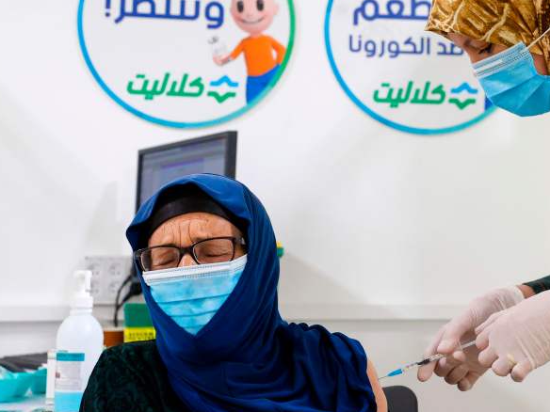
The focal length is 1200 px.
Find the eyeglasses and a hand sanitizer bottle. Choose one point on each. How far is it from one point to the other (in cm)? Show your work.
Eyeglasses: at (195, 250), depth ≈ 146.0 cm
Hand sanitizer bottle: at (76, 348), depth ≈ 165.9 cm
Gap across the image ≈ 24.9 cm
Depth gap = 165.9 - 146.0 = 19.9 cm
Distance = sqrt(gap across the image^2 + depth gap^2) = sqrt(24.9^2 + 19.9^2) = 31.9 cm
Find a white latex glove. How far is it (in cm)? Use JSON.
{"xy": [462, 334], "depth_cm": 159.6}
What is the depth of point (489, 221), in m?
2.23
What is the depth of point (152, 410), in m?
1.41
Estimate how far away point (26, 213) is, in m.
2.16
